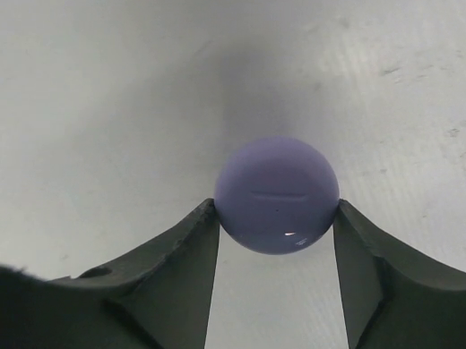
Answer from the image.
The purple earbud at pixel 276,197 measures 0.047 m across.
